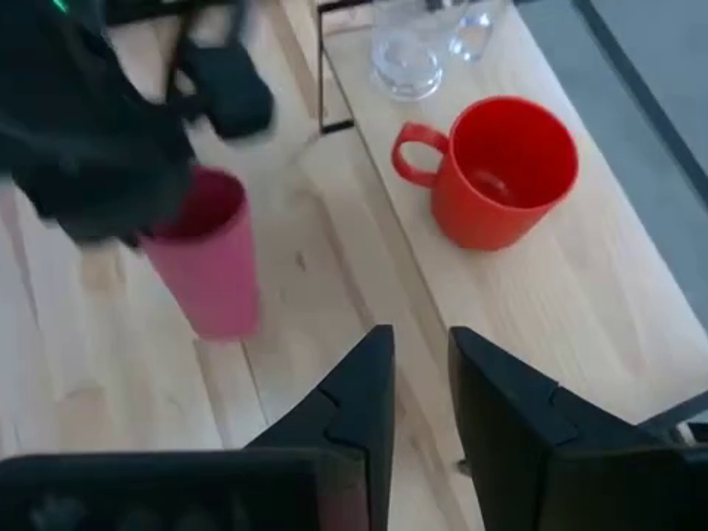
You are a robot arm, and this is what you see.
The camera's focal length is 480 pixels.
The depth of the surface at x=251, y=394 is 19 in.
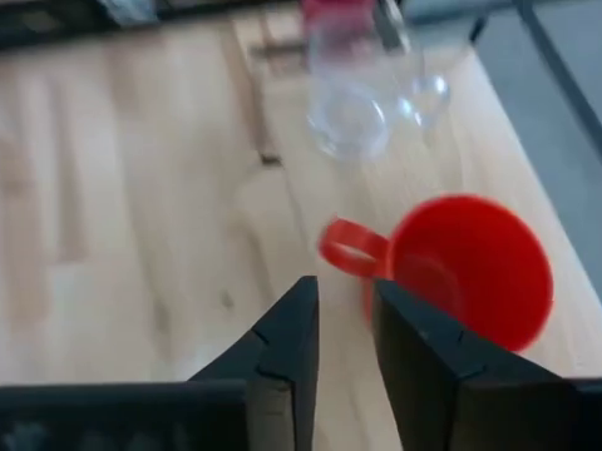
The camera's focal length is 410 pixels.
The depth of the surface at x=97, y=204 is 18 in.
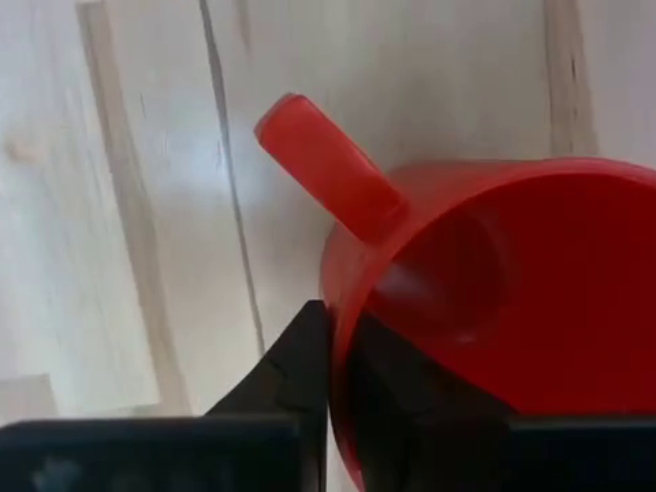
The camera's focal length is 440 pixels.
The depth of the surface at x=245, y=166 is 7 in.
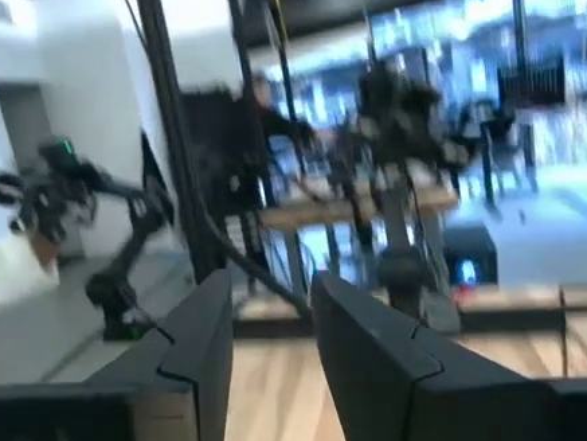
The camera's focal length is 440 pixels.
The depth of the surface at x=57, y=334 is 121 in.
